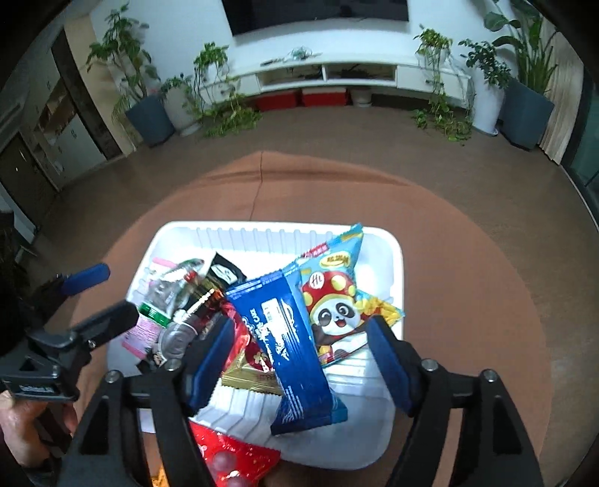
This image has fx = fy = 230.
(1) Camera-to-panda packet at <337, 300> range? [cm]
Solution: The panda packet at <337, 300> sits about 14.3 cm away.
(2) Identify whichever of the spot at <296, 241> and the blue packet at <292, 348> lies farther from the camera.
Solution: Farther: the spot at <296, 241>
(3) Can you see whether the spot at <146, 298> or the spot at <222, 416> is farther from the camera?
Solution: It would be the spot at <146, 298>.
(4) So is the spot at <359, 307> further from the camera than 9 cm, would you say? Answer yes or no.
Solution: Yes
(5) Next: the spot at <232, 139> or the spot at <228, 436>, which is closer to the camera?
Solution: The spot at <228, 436>, it seems.
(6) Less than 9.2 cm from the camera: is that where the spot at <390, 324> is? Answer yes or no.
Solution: No
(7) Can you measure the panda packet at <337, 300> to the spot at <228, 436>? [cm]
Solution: Close to 11.6 cm.
